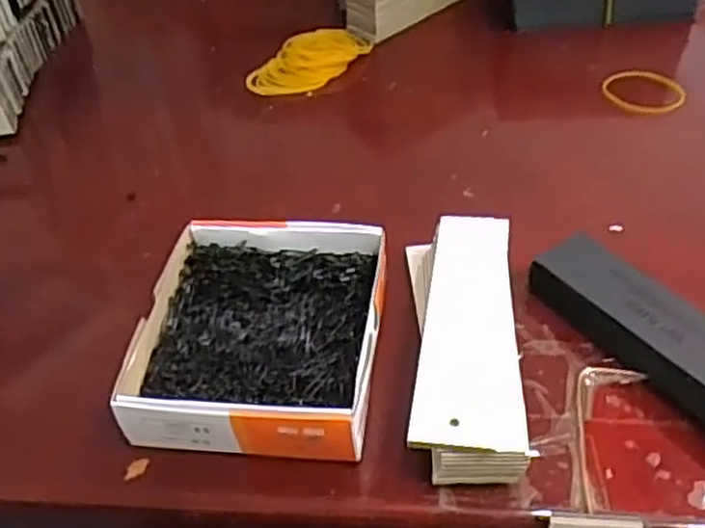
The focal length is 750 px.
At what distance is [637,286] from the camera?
12.99 inches

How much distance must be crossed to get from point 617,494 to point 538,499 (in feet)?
0.099

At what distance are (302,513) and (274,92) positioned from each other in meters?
0.315

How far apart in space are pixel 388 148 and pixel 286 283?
0.157 meters

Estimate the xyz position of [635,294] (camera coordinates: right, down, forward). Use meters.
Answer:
(0.123, 0.013, 0.326)

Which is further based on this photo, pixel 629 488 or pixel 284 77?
pixel 284 77

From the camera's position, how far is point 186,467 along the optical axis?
309 millimetres

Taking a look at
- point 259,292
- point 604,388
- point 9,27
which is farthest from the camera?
point 9,27

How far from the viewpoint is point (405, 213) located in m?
0.402

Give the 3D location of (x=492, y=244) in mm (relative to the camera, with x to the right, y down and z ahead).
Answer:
(65, -9, 346)

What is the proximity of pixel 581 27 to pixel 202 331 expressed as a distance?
1.261 feet

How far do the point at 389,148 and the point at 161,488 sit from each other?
0.258m

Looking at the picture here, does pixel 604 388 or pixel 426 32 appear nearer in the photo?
pixel 604 388

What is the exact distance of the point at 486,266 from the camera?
33.8 cm

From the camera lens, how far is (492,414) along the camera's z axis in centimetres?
28.1

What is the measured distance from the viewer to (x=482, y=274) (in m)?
0.334

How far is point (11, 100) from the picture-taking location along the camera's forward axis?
49.2 cm

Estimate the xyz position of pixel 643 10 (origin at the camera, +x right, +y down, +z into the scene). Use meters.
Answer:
(0.207, -0.181, 0.532)

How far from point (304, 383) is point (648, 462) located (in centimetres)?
14.1

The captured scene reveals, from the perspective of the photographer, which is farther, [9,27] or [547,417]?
[9,27]

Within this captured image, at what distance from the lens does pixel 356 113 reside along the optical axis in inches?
19.74

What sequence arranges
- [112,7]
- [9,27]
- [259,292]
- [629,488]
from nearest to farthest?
[629,488] < [259,292] < [9,27] < [112,7]

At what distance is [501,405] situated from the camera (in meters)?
0.286
